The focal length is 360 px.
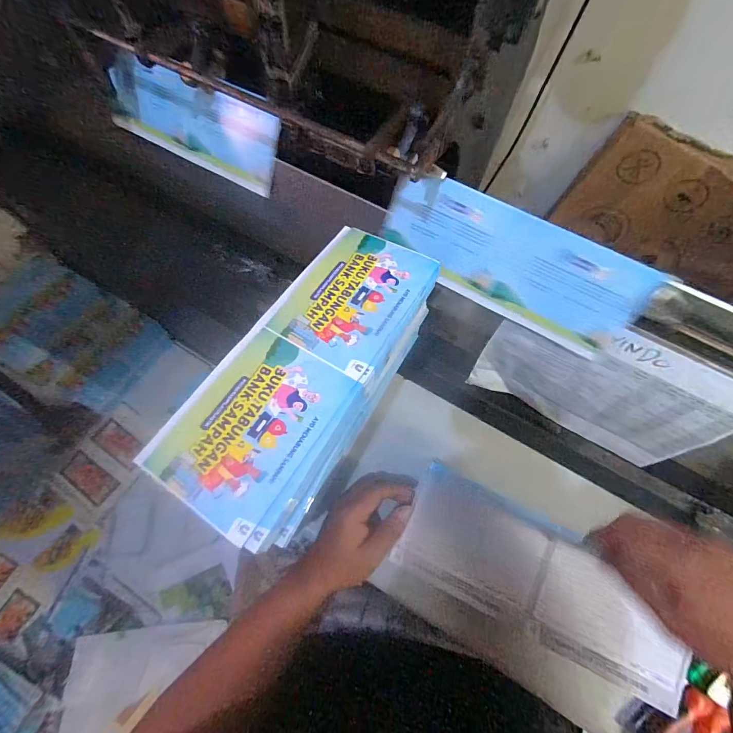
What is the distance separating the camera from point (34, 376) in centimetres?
103.8

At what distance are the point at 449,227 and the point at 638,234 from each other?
0.653 metres

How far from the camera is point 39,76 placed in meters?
0.447

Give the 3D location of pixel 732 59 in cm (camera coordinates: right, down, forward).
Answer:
(65.1, -54.7, 64.2)

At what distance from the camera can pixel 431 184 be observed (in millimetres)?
426

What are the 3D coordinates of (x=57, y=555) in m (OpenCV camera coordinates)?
(-0.879, 0.537, 1.020)

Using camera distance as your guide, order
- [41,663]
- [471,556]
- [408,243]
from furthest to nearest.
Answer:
[41,663], [408,243], [471,556]

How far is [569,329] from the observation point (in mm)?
452

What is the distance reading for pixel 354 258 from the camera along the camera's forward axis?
1.221ft

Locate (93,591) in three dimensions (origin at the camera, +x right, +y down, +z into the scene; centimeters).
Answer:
(-74.2, 61.2, 98.0)

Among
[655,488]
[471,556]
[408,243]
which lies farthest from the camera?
[655,488]

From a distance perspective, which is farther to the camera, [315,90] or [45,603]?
[45,603]

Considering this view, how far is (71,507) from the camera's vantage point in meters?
1.074

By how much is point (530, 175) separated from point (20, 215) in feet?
4.369

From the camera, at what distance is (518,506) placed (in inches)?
16.92

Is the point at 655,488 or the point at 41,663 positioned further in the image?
the point at 41,663

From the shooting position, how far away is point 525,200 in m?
0.895

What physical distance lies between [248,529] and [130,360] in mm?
1186

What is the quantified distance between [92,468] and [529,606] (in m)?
1.255

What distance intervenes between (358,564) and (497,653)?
22.0 centimetres

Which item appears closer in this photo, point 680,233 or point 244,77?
point 244,77

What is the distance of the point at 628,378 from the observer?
462 mm

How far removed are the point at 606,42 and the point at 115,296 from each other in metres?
1.335
